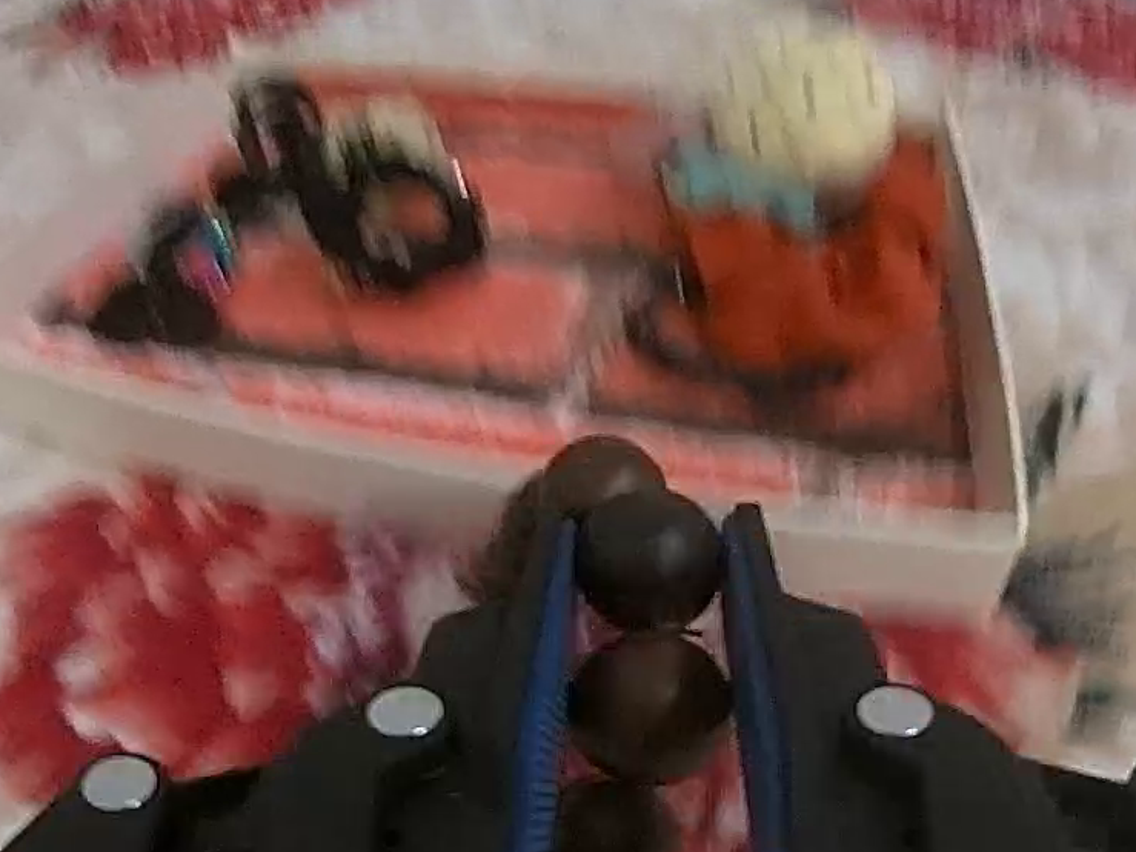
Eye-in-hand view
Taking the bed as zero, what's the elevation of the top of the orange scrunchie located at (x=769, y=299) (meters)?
roughly 0.046 m
